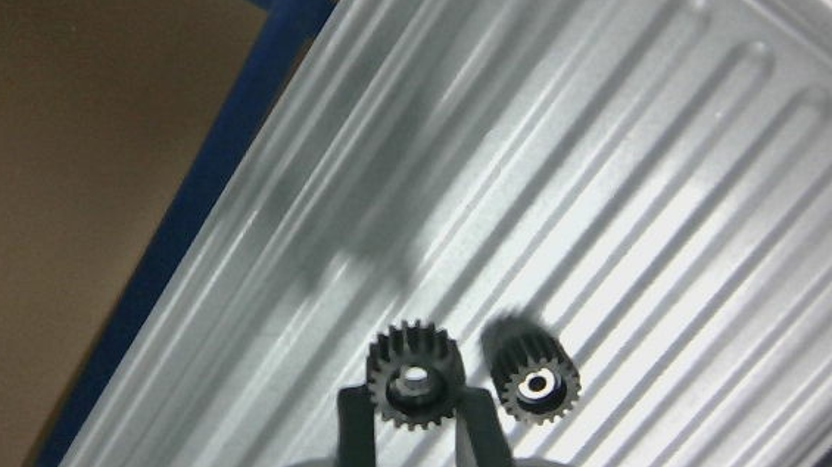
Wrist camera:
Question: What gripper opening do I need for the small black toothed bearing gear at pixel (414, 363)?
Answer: About 2.2 centimetres.

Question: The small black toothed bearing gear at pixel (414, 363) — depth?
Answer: It's about 15.6 centimetres away.

